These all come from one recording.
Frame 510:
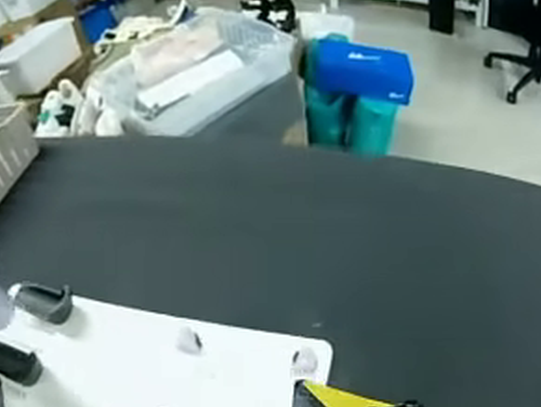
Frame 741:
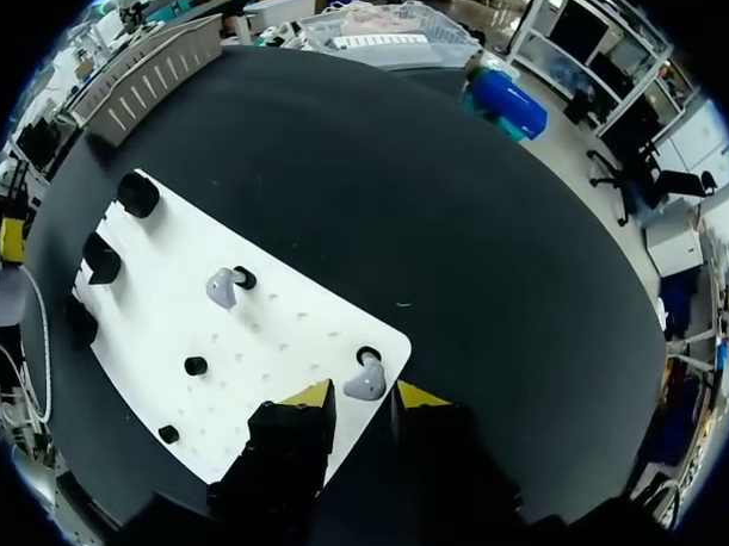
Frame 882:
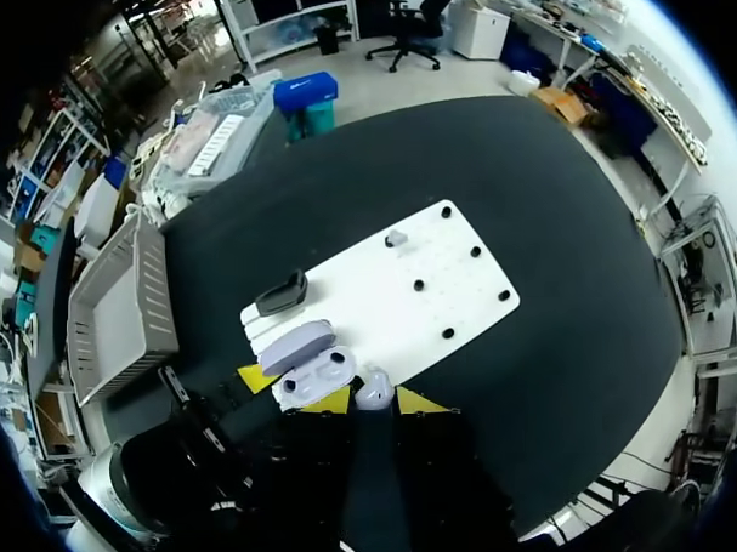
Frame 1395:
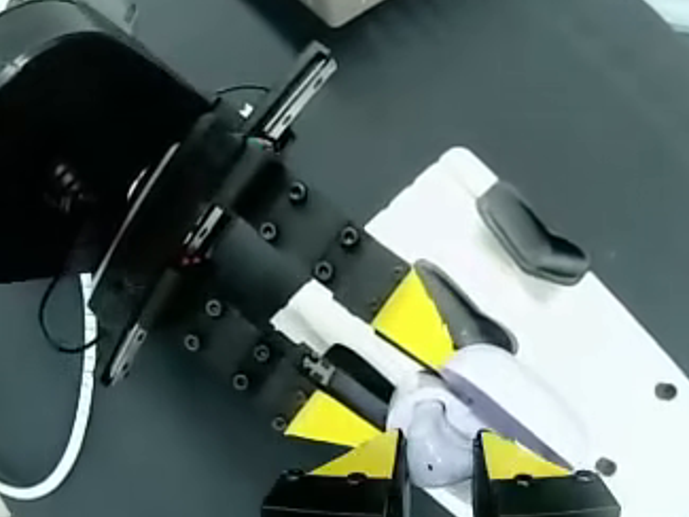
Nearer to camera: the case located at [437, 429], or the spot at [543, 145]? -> The case located at [437, 429] is closer.
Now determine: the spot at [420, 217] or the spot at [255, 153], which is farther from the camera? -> I think the spot at [420, 217].
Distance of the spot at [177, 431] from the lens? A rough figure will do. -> Looks like 10 in.
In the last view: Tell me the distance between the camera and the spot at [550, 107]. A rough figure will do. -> The depth is 10 in.
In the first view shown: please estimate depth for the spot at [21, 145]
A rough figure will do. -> Around 18 in.
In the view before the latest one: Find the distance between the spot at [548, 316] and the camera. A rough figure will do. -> About 10 in from the camera.
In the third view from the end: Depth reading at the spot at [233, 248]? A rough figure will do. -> Roughly 5 in from the viewpoint.
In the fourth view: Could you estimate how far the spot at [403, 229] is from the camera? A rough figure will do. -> Roughly 10 in from the viewpoint.
